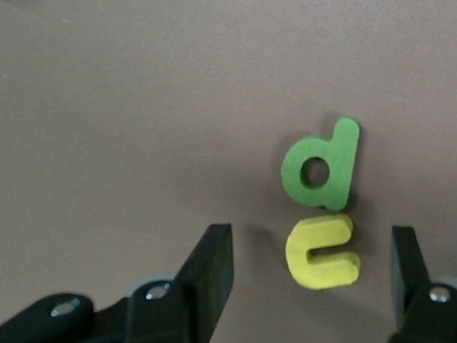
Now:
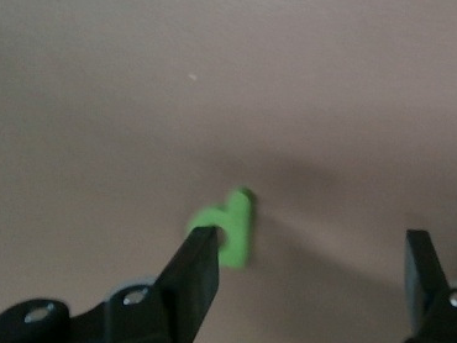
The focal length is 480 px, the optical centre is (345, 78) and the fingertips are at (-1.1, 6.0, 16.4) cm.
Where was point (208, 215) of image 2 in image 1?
[311, 146]
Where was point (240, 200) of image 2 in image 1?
[347, 129]
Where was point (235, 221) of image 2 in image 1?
[340, 153]
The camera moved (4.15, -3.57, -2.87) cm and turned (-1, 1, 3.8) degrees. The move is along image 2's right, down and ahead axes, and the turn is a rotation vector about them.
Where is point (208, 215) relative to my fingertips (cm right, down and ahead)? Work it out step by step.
In image 1: (311, 146)
Lens distortion: small
Corrected for the turn = (311, 146) rotated by (1, -1, -3.8) degrees = (307, 140)
Parallax in x = 307 - 208 = 99 px
Pixels from centre = 307 - 345 = -38 px
Depth = (focal length × move right - pixels from centre × move ahead) / parallax = (480 × 4.15 - (-38) × (-2.87)) / 99 = (1992 - 109.06) / 99 = 1882.94 / 99 = 19.0 cm
Right of the camera = (x - centre x) × depth / focal length = (208 - 345) × 19.0 / 480 = -5.4 cm
Down from the camera = (y - centre y) × depth / focal length = (215 - 78) × 19.0 / 480 = 5.4 cm
Offset = (right, down, depth) - fingertips = (-5.4, 5.4, 19.0) - (-1.1, 6.0, 16.4) = (-4.3, -0.6, 2.6) cm
Between the fingers? no
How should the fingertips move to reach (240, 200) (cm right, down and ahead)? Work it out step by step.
In image 1: (347, 129)
Lens distortion: small
Corrected for the turn = (347, 129) rotated by (1, -1, -3.8) degrees = (342, 121)
Parallax in x = 342 - 240 = 102 px
Pixels from centre = 342 - 345 = -3 px
Depth = (focal length × move right - pixels from centre × move ahead) / parallax = (480 × 4.15 - (-3) × (-2.87)) / 102 = (1992 - 8.61) / 102 = 1983.39 / 102 = 19.4 cm
Right of the camera = (x - centre x) × depth / focal length = (240 - 345) × 19.4 / 480 = -4.2 cm
Down from the camera = (y - centre y) × depth / focal length = (200 - 78) × 19.4 / 480 = 4.9 cm
Offset = (right, down, depth) - fingertips = (-4.2, 4.9, 19.4) - (-1.1, 6.0, 16.4) = (-3.1, -1.1, 3.0) cm
Between the fingers? no
